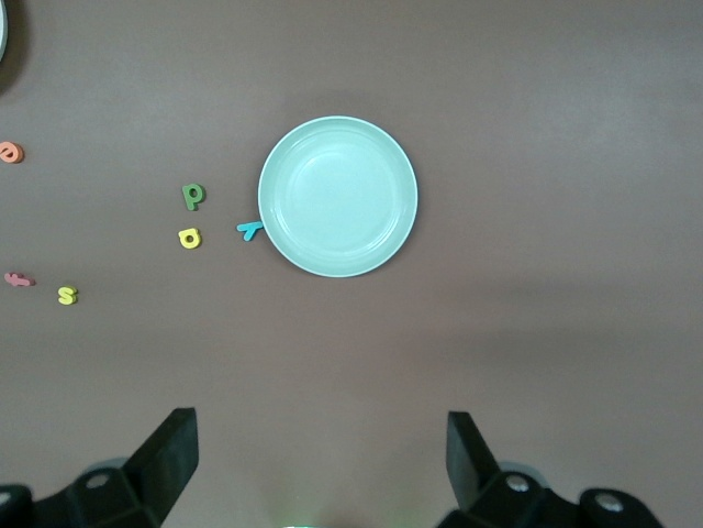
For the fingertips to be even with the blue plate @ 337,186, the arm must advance 15.6 in.
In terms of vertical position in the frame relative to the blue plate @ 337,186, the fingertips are further down.
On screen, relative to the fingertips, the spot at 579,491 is lower.
